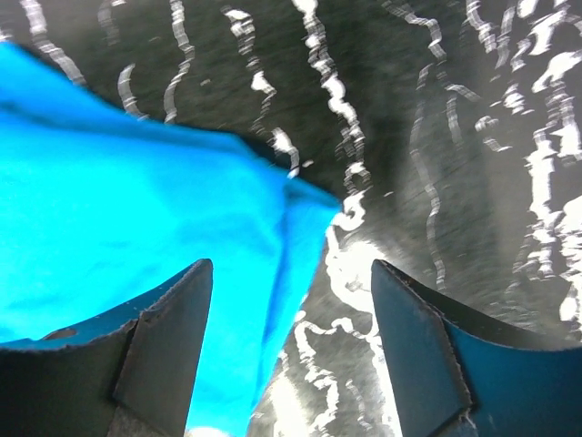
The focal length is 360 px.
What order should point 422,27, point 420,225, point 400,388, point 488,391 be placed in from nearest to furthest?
point 488,391 → point 400,388 → point 422,27 → point 420,225

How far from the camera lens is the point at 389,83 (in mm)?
189

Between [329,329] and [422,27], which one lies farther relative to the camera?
[329,329]

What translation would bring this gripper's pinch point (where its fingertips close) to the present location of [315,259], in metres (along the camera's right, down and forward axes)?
(0.014, 0.003, 0.067)

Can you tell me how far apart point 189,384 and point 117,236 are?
12.9cm

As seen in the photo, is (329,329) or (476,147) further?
(329,329)

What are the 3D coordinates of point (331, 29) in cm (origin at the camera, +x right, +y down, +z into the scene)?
(1.9, -10.0, 18.4)

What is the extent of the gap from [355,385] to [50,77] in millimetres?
275

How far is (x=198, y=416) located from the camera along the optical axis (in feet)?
0.805

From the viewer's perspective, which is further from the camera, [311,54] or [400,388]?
[311,54]

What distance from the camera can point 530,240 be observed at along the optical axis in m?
0.208

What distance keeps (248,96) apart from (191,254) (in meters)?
0.097

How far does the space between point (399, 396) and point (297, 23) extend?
17.8 centimetres

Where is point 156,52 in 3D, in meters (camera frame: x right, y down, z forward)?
(-0.076, -0.094, 0.195)

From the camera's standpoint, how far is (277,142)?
0.204 m

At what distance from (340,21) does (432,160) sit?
8.9 centimetres

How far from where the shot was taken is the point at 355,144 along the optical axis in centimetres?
20.1

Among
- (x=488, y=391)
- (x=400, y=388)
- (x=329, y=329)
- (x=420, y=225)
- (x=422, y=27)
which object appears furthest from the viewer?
(x=329, y=329)

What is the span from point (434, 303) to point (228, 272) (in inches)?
5.51

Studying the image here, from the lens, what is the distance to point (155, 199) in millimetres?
204

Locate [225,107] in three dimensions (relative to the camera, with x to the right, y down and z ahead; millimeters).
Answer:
(-39, -65, 201)

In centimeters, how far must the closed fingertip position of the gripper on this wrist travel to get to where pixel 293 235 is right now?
6.1

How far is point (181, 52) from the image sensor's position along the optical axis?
194 mm

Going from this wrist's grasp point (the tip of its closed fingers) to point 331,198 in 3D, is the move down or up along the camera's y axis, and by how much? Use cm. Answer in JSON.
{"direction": "up", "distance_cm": 3.4}

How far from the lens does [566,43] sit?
17.7cm

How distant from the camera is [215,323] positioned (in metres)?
0.224

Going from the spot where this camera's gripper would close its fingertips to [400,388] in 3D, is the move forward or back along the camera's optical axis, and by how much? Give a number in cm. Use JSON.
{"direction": "back", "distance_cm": 3.7}
